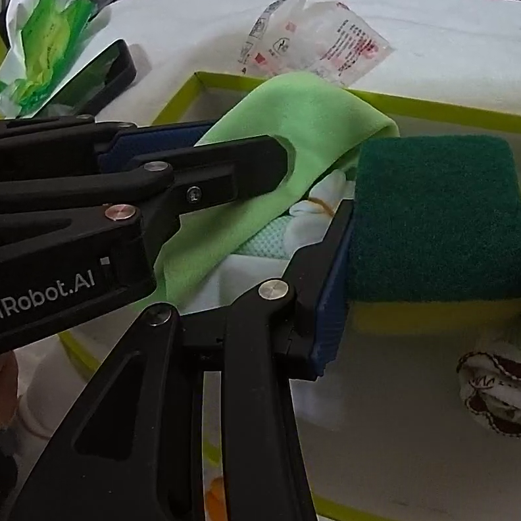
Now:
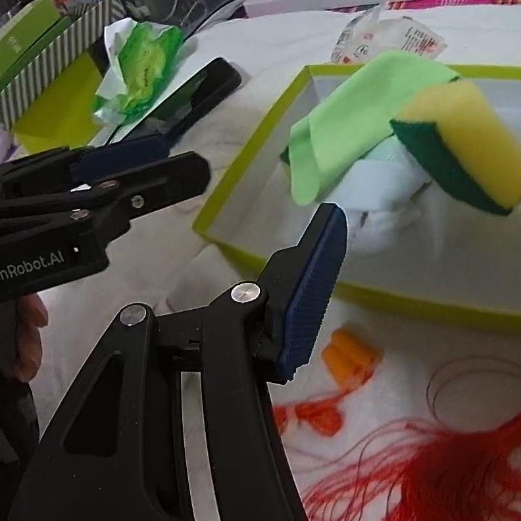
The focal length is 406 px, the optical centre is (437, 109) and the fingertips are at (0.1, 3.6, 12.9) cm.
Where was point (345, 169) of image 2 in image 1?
[215, 263]
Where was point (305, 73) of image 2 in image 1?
[195, 82]
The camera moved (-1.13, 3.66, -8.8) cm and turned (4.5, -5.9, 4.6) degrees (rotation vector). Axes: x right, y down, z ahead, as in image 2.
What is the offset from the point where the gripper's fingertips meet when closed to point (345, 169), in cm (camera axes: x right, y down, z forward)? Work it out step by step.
In image 1: (215, 263)
Lens distortion: too large to triangulate
Estimated depth ≈ 18.7 cm
Right of the camera ≈ -4.4 cm
Down from the camera ≈ 2.8 cm
From the fingertips = (right, down, depth) − fingertips = (-4.4, 2.8, 18.7) − (0.1, 3.6, 12.9) = (-4.5, -0.8, 5.8) cm
Between the fingers? no
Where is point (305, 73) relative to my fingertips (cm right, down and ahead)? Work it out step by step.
In image 1: (195, 82)
Lens distortion: too large to triangulate
Estimated depth ≈ 28.6 cm
Right of the camera ≈ -9.7 cm
Down from the camera ≈ -2.7 cm
From the fingertips = (right, down, depth) − fingertips = (-9.7, -2.7, 28.6) − (0.1, 3.6, 12.9) = (-9.8, -6.3, 15.7) cm
Between the fingers? no
